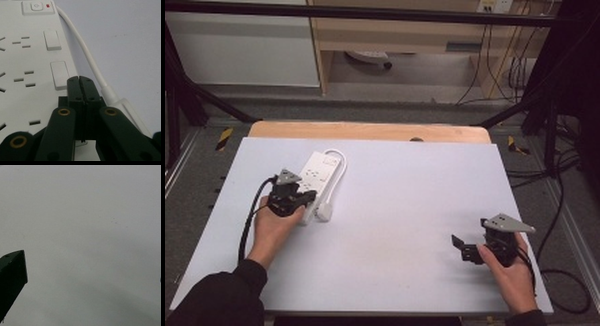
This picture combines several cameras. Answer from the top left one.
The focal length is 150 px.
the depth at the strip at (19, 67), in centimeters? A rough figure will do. ~12 centimeters
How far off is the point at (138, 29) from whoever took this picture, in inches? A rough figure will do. ~9 inches
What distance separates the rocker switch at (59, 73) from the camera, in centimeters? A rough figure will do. ~13 centimeters
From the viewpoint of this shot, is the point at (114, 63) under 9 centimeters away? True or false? false
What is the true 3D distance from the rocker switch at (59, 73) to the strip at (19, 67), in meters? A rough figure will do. ~0.04 meters
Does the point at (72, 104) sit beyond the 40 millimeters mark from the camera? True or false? true
